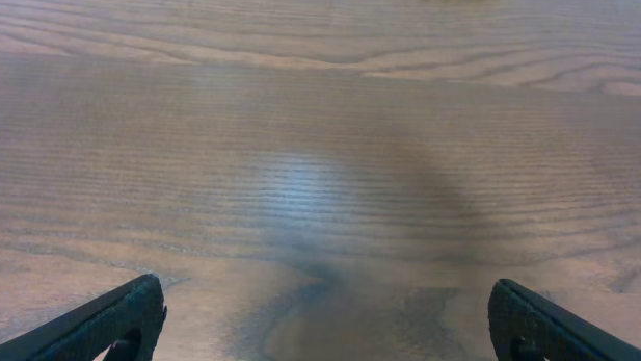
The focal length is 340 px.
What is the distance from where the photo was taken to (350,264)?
19.8cm

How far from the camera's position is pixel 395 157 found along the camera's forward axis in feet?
0.796

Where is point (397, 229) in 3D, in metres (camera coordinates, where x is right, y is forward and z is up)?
(0.048, 0.212, -0.031)

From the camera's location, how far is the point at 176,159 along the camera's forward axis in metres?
0.230

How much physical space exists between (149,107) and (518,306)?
26.2 cm

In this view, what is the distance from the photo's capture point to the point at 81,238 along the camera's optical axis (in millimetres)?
197

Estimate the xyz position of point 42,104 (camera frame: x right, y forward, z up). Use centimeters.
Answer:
(-20.7, 24.9, 5.6)

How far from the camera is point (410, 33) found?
1.066 ft

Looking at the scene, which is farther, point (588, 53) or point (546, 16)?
point (546, 16)

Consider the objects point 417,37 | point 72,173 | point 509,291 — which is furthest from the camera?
point 417,37

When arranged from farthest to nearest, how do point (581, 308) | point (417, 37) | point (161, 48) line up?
point (417, 37)
point (161, 48)
point (581, 308)

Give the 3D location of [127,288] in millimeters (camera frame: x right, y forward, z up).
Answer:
(-49, 85, -27)

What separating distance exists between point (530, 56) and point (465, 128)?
12.8cm

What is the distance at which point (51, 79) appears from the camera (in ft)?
0.863

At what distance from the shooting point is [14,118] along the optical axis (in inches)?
9.48

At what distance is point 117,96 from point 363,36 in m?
0.217

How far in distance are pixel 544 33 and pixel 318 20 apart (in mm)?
231

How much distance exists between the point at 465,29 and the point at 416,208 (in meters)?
0.220

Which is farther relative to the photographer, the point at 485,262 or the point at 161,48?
the point at 161,48

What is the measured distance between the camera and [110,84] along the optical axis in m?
0.264

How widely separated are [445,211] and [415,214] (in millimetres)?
21

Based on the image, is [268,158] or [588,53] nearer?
[268,158]

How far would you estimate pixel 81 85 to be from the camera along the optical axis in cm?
26.2
